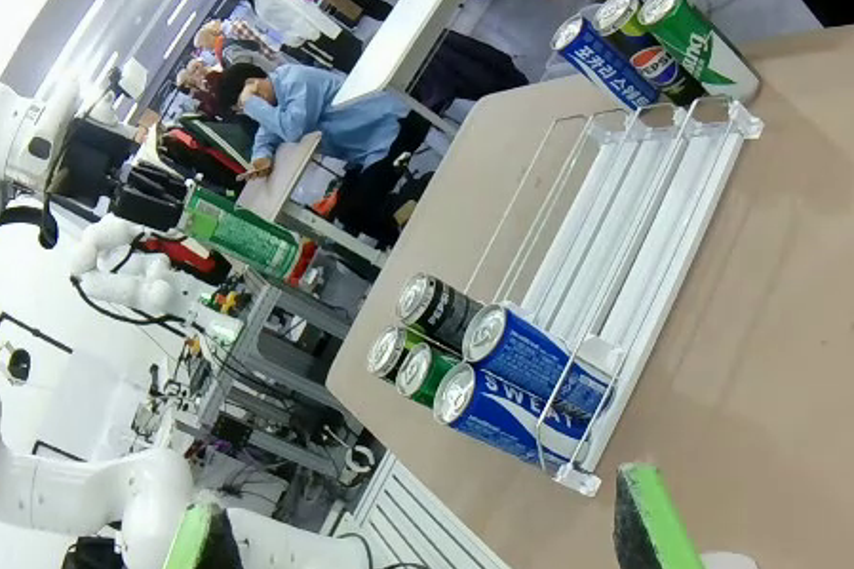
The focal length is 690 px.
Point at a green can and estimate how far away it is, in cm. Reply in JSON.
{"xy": [421, 375], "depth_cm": 60.3}
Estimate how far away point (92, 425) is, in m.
2.574
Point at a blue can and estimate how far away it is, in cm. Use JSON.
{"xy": [484, 408], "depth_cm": 53.4}
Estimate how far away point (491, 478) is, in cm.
69.4
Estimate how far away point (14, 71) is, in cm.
346.5
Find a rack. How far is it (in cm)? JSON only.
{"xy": [598, 267], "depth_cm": 70.2}
